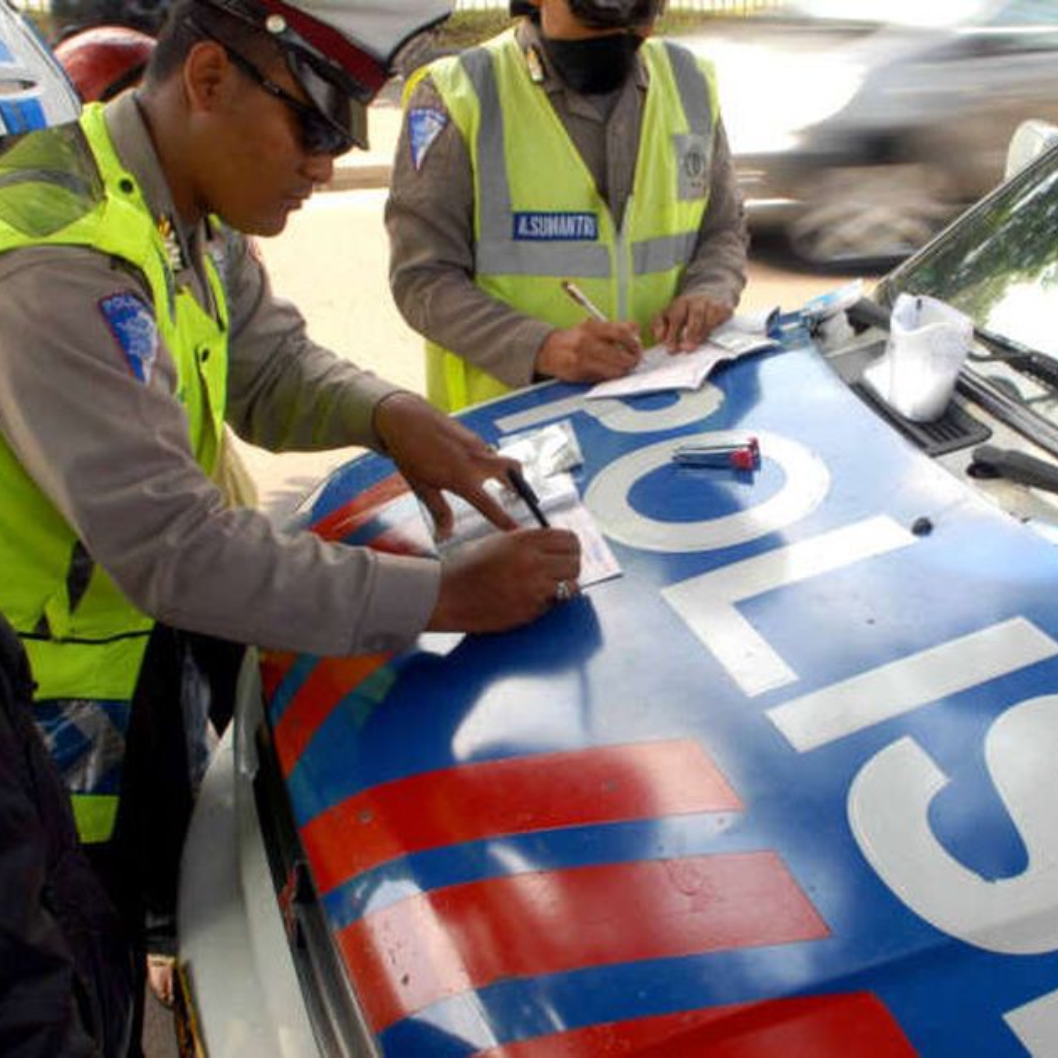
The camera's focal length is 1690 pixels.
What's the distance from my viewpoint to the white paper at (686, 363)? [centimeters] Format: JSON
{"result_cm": 197.2}
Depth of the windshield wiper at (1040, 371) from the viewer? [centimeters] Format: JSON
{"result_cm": 175.4}
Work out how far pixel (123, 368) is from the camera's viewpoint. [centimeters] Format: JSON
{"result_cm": 137.3}
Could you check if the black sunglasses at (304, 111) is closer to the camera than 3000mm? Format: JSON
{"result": true}
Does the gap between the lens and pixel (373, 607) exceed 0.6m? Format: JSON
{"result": true}
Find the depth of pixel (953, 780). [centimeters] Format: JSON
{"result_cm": 128.0}
